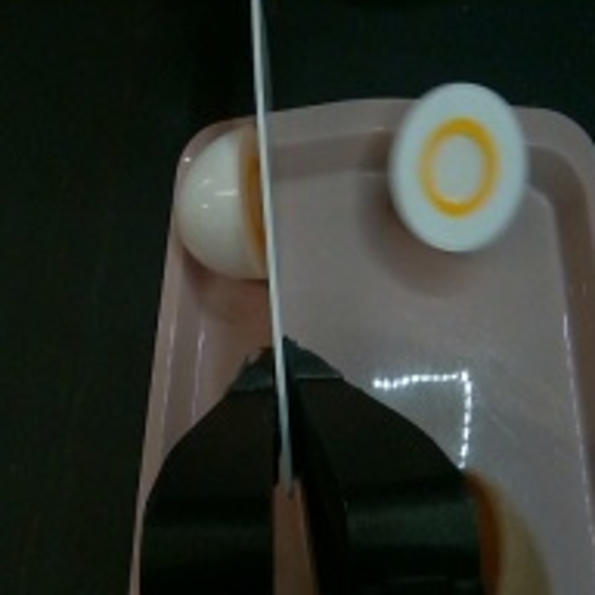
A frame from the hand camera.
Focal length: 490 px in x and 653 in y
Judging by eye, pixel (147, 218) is 197 millimetres from the camera.
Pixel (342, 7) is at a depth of 196 millimetres.
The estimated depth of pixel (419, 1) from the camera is 193 millimetres.
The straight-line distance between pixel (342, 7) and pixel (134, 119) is 94 millimetres.
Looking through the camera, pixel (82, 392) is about 182 millimetres away.
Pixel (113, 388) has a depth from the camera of 181 millimetres.
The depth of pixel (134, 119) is 209 millimetres.
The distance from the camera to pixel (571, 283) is 159 millimetres.
